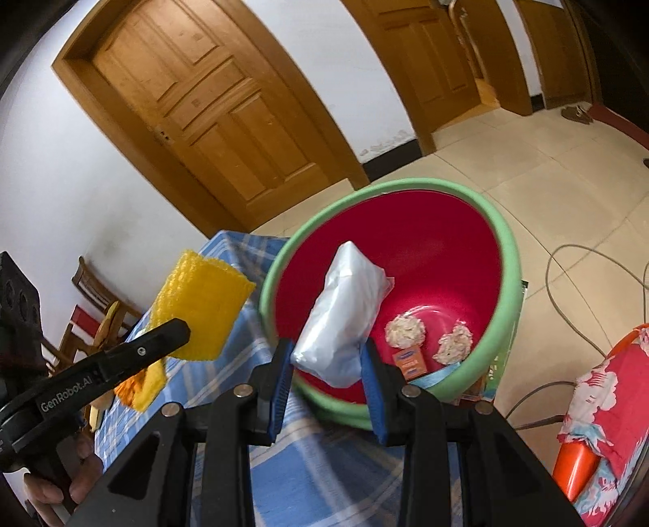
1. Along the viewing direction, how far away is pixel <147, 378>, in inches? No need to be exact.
10 inches
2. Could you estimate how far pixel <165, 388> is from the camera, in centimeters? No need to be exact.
24 centimeters
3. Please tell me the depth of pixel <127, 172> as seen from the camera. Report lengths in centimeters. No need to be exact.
96 centimeters
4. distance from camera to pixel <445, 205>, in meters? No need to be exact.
0.23 meters
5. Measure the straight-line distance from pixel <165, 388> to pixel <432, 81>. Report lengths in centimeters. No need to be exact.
186 centimeters
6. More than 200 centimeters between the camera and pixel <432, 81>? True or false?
false
